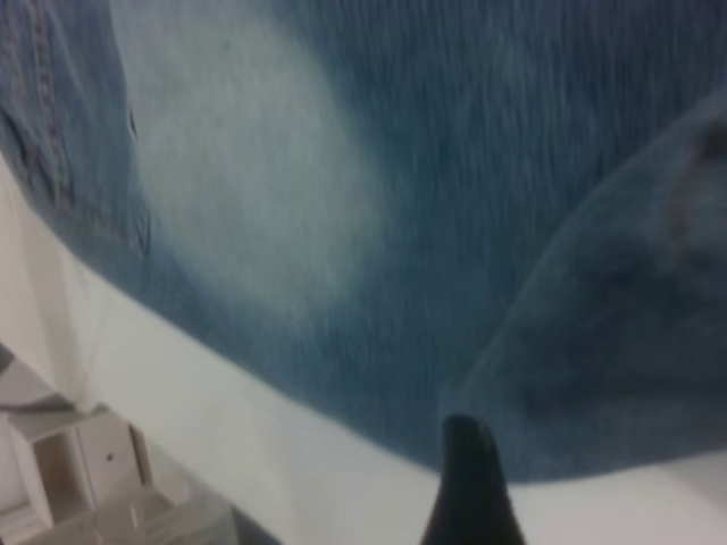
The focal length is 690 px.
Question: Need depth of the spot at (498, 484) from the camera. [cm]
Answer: I'd estimate 10.0 cm.

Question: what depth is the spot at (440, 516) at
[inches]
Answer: I'd say 3.6 in.

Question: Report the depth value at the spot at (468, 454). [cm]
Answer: That's 10.8 cm.

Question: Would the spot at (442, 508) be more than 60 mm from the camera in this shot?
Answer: yes

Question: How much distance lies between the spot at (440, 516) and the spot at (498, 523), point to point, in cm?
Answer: About 0.8 cm, straight-line.

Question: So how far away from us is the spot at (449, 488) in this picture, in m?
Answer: Its depth is about 0.099 m.

